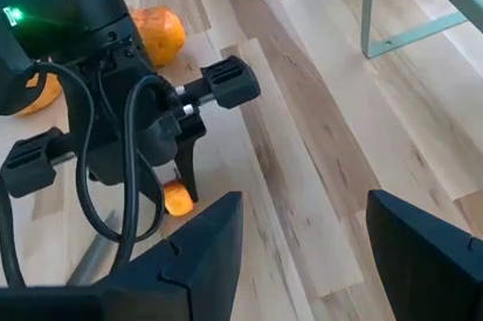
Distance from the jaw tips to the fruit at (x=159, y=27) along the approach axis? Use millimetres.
approximately 303mm
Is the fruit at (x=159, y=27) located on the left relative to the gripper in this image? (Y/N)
Y
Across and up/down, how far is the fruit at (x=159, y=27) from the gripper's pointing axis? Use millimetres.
130mm to the left, 28mm up
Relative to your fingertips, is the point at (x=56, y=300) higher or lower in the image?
lower
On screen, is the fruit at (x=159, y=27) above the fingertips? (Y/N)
Y
